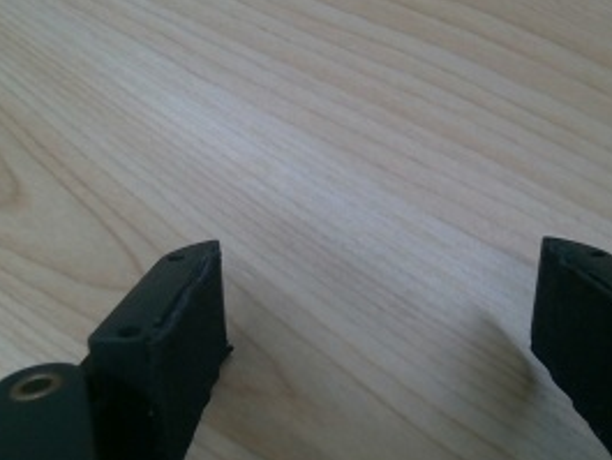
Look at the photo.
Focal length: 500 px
Where along the depth axis is point (225, 257), counting from the camera (centimetres)? Leave out the unit.
=> 11.7
How far does point (596, 162) lie from the point of view of this shot (centimetres)? Leave out the unit.
=> 13.0
How much further from the lens than point (239, 442) is point (543, 58) (centimetres)? Leave out the unit.
=> 4.8
What depth would a depth sensor at the camera report for point (414, 112) (centimetres)? Leave out the unit.
=> 13.7
Which would the camera see as farther away: point (573, 199) or point (24, 17)?
=> point (24, 17)
